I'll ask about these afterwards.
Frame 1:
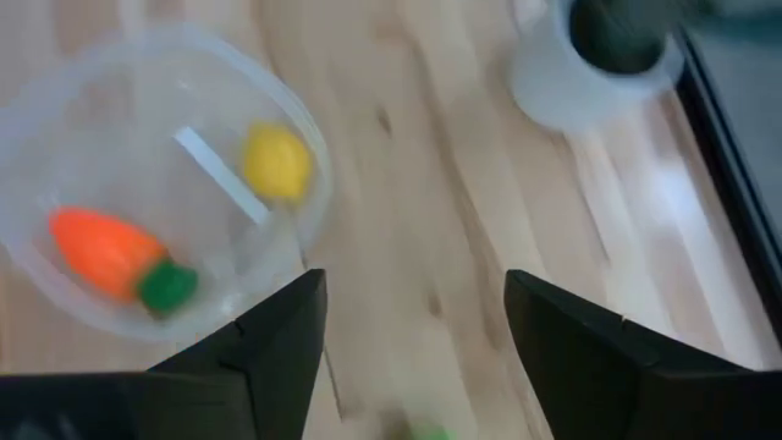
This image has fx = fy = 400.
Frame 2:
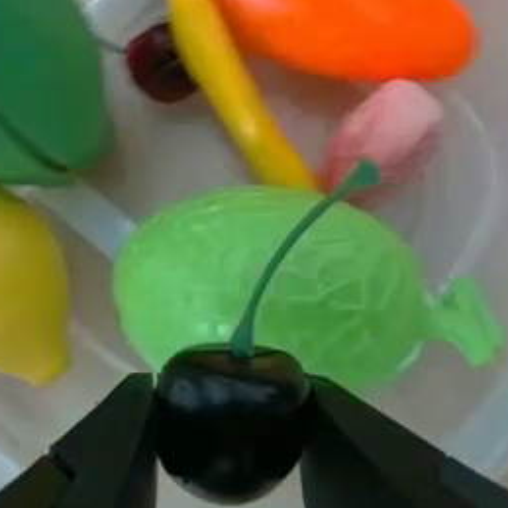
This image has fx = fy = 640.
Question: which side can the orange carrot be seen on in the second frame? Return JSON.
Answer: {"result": "right"}

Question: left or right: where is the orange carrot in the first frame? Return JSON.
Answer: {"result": "left"}

